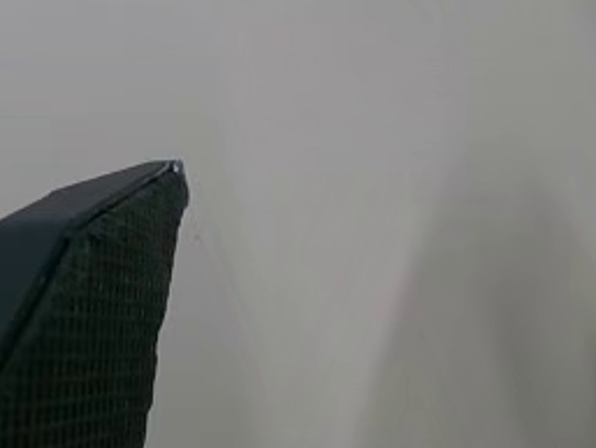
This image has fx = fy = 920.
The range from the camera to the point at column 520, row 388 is 140 mm.
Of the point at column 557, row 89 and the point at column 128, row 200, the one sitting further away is the point at column 557, row 89.
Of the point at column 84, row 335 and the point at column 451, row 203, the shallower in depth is the point at column 84, row 335.
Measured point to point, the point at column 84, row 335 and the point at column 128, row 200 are 16 mm apart.
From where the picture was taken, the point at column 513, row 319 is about 149 mm away.
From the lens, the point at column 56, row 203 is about 86 mm away.
